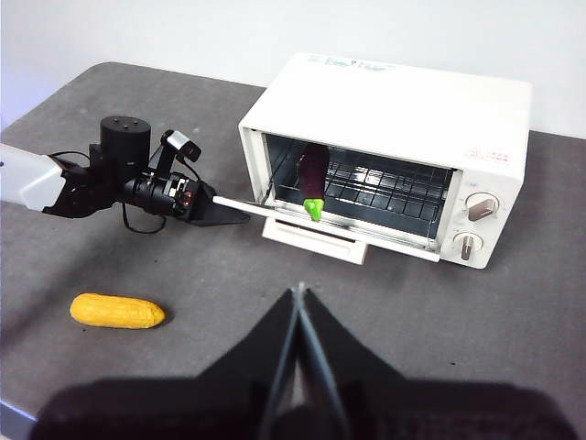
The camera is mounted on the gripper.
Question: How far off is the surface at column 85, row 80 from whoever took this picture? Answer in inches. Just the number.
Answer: 41.2

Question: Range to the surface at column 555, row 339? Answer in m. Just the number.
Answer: 0.536

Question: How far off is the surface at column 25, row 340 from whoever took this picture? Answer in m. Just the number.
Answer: 0.583

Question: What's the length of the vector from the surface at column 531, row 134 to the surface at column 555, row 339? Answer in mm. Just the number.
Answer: 436

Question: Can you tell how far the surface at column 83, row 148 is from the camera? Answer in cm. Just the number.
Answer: 86.1

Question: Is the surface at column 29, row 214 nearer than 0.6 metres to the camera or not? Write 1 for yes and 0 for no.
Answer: 0

